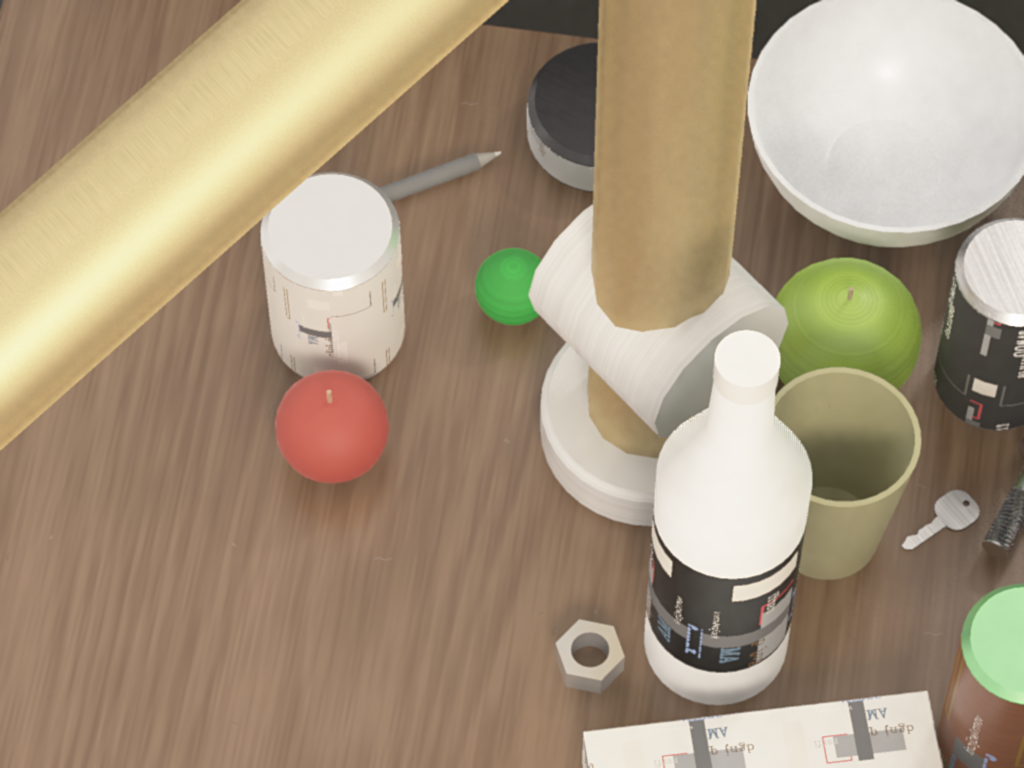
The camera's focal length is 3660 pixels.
1. If I'm looking through this camera, how far away is the bowl located at (890, 118)? (in metres) Number only.
2.10
2. What's the range from the camera to the bottle located at (727, 534)? (in metres) Number only.
1.76
3. Judging from the image, how far is the nut located at (594, 638) from the cup located at (849, 462)? (in metres) Number only.
0.17
4. Taking depth into account, what's the distance between the bottle located at (727, 534) and the bowl located at (890, 118)? (in metres) Number only.
0.42
